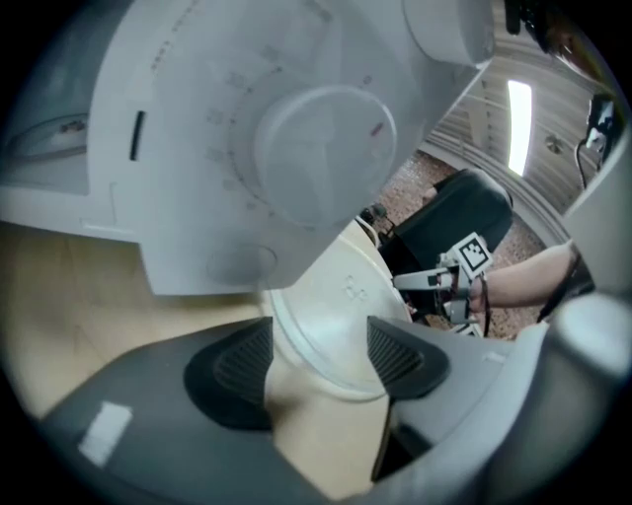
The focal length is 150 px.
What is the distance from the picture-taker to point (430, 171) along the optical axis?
7.519ft

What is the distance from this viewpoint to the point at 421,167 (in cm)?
242.5

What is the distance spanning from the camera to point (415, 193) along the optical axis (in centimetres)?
251.8

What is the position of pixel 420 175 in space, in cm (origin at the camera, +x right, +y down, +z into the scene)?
(206.8, -151.3, 244.1)

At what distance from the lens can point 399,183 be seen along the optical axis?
9.114 feet

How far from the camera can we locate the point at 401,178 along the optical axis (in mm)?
2747

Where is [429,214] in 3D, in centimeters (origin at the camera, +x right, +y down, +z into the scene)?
(51.9, -16.7, 58.4)

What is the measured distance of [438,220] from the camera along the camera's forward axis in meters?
0.575

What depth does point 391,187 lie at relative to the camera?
2906 millimetres

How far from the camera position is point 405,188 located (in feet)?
8.765

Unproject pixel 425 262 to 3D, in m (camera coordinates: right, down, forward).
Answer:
(0.505, 0.059, 0.604)

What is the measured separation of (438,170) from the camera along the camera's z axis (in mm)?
2153
